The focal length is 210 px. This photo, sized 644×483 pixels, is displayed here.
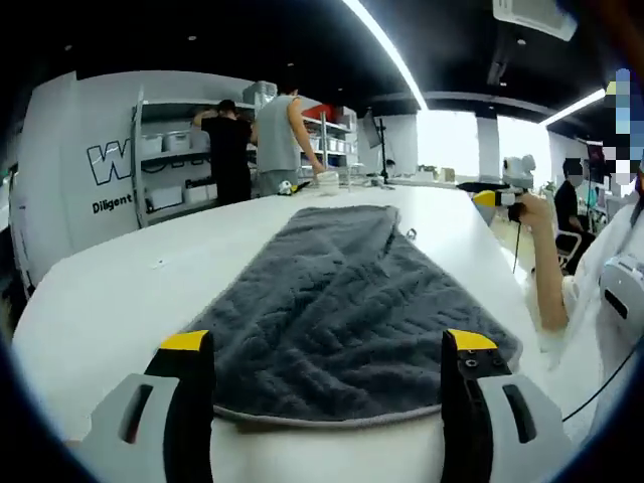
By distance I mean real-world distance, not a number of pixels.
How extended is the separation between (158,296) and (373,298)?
295 mm

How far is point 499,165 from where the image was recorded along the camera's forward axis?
4262mm

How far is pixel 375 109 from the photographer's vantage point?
527.4 cm

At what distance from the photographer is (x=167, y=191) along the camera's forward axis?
1.75 meters

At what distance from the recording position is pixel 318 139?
135.30 inches

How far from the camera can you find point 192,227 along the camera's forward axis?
62.2 cm

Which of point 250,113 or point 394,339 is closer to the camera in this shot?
point 394,339

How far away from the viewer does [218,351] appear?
143 millimetres

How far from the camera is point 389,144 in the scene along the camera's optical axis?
578.1 cm

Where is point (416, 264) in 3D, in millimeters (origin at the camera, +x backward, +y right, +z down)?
(-286, 129, 33)

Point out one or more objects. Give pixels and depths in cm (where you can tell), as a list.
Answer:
- pale stitched hem [332, 423]: 9.2 cm
- white tabletop [121, 293]

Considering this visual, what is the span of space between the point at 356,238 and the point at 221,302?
270 millimetres

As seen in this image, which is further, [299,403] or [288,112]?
[288,112]

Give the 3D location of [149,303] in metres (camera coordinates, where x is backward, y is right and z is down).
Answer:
(-0.212, -0.247, 0.087)

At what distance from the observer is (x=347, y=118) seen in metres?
4.55

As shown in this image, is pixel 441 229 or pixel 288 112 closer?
pixel 441 229

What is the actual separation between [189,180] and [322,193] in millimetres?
2016

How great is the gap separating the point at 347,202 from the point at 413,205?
0.919 ft
